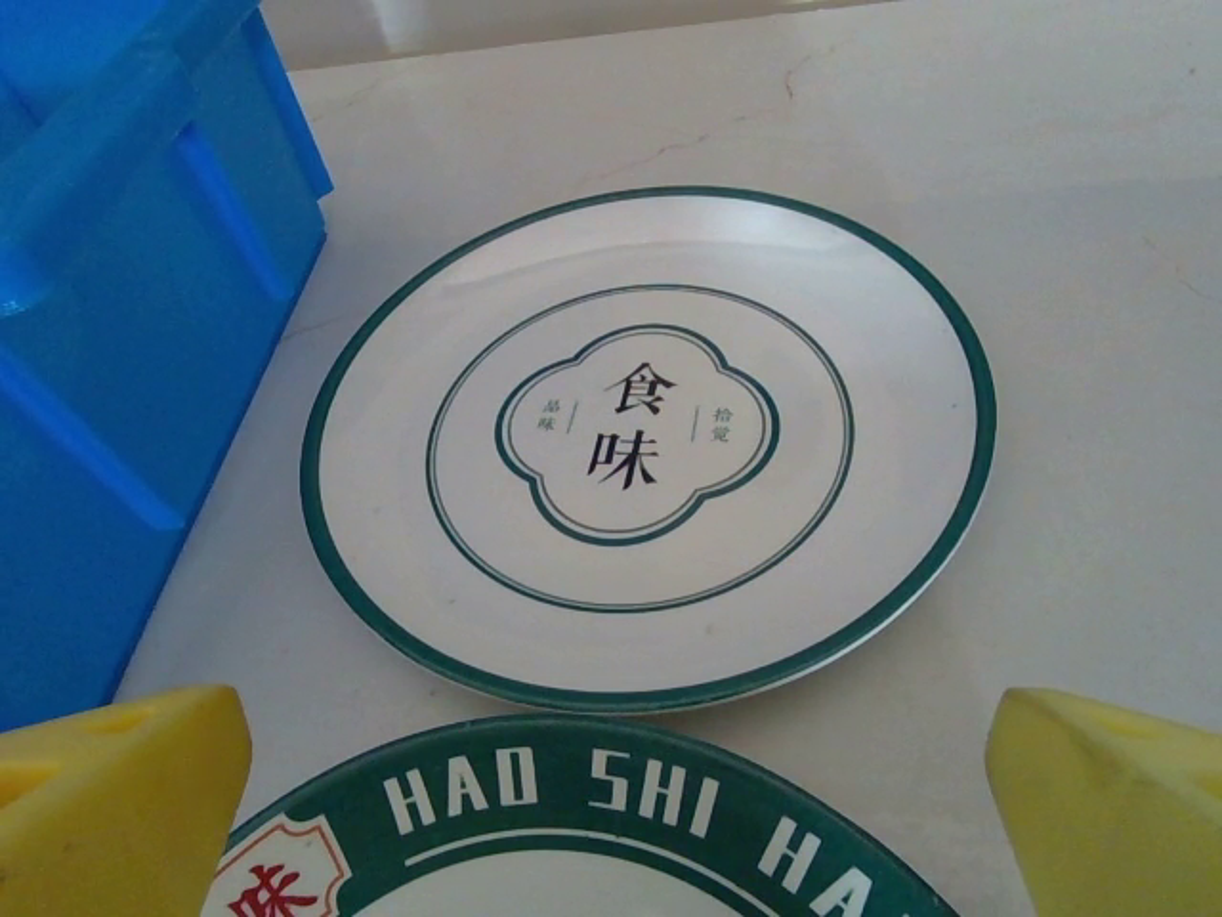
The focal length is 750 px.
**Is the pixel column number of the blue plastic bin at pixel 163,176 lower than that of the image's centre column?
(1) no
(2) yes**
2

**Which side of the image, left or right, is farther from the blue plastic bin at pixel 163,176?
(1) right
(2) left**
1

